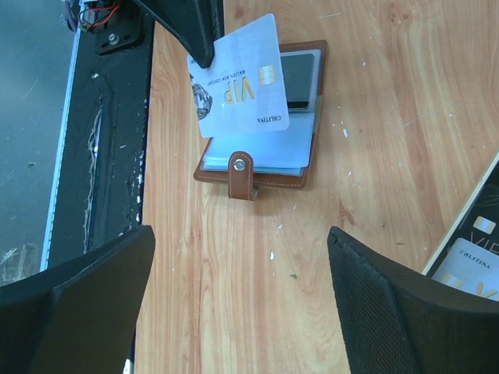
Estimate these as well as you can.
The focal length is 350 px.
If this photo were converted to a disparity image with closer points shown lighter, which would be darker, the brown wallet seen at 242,179 or the white VIP credit card seen at 237,87?
[A] the brown wallet [B] the white VIP credit card
A

If this scene were split into depth-ordered layers for compositing, would the layer for the brown wallet seen at 242,179 sit above the layer for the white VIP credit card seen at 237,87?
[A] yes [B] no
B

